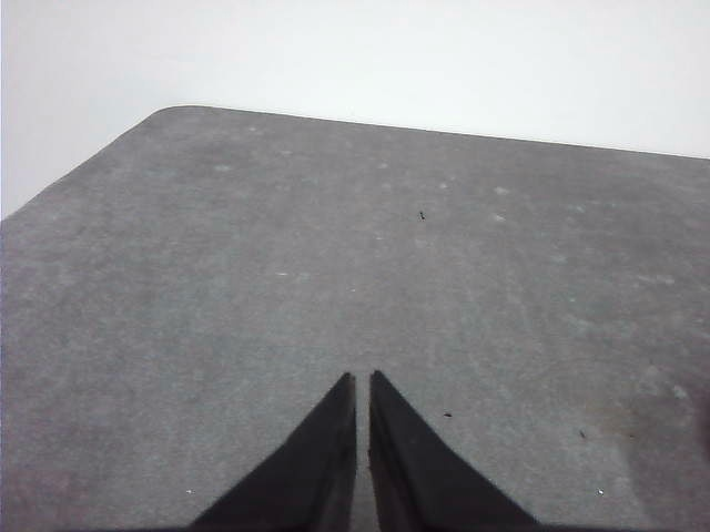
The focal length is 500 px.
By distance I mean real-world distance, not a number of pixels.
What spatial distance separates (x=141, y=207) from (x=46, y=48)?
0.393 m

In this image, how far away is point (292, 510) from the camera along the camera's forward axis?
0.070m

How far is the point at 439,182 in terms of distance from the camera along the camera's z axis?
1.838 feet

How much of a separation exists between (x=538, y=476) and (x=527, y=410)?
1.66 inches

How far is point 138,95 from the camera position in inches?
27.55

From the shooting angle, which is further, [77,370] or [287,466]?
[77,370]

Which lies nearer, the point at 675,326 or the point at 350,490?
the point at 350,490

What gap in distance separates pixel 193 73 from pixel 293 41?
144 millimetres

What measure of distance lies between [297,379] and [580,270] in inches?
10.39

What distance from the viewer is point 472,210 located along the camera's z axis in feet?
1.657

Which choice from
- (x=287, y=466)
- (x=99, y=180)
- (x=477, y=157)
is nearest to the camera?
(x=287, y=466)

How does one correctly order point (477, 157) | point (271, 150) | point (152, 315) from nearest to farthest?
1. point (152, 315)
2. point (271, 150)
3. point (477, 157)

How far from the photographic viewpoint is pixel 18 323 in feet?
1.007

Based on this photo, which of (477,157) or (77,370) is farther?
(477,157)

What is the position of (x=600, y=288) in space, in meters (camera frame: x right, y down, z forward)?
(0.188, 0.018, 0.401)

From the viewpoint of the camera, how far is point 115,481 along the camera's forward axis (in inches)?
8.90

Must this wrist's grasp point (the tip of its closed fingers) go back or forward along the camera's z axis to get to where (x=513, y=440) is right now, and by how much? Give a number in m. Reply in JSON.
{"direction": "forward", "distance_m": 0.143}

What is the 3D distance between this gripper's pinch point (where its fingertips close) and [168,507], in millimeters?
148

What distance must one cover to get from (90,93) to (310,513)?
2.551ft

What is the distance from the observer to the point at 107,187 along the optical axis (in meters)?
0.471

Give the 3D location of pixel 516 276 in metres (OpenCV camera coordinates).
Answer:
(0.123, 0.008, 0.406)

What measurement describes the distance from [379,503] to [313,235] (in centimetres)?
33.9

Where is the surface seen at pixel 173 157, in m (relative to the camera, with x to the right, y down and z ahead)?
(-0.205, -0.117, 0.546)

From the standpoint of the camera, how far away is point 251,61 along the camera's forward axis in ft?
2.213

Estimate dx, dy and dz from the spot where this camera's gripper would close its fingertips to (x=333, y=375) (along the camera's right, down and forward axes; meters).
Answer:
(-0.018, 0.034, 0.171)

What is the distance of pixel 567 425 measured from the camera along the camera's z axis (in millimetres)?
278

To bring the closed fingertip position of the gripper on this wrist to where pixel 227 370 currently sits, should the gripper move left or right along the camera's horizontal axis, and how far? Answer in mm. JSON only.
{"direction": "left", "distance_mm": 79}
